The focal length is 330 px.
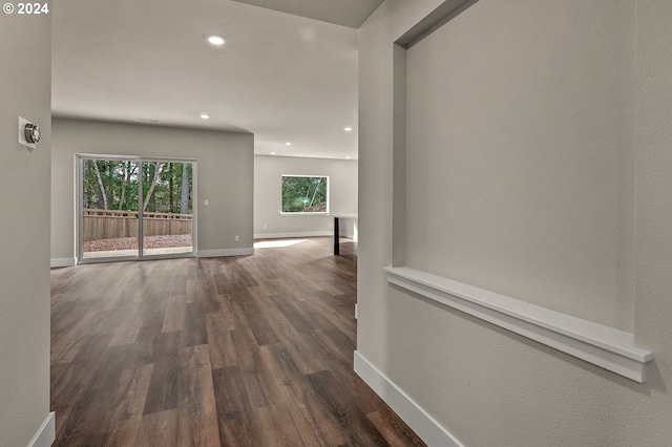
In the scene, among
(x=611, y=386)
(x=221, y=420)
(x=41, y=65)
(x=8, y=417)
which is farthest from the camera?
(x=221, y=420)

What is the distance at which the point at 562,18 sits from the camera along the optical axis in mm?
1041

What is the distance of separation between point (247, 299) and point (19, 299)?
103 inches

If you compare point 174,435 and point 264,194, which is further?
point 264,194

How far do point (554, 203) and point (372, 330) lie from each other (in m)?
1.28

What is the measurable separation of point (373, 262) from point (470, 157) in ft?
2.85

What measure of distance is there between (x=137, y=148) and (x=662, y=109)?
6.92m

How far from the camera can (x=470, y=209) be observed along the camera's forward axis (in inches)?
54.7

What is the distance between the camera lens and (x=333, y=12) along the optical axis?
199 centimetres

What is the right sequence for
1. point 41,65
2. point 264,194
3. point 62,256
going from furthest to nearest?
point 264,194
point 62,256
point 41,65

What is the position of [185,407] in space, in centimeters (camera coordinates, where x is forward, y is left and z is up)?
(179, 81, -100)

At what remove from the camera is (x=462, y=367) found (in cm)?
136

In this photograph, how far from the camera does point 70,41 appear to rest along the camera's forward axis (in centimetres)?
283

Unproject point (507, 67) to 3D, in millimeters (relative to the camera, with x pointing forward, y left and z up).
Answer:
(1219, -632, 574)

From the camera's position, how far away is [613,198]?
92 cm

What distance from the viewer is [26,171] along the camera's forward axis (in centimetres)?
129

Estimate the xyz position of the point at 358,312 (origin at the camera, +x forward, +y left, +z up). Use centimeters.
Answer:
(216, -15, -58)

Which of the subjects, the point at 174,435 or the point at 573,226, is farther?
the point at 174,435

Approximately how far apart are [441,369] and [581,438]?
0.58 m

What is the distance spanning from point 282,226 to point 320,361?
322 inches

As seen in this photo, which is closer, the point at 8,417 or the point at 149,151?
the point at 8,417

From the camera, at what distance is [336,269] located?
5484 millimetres

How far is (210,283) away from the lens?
4500 millimetres
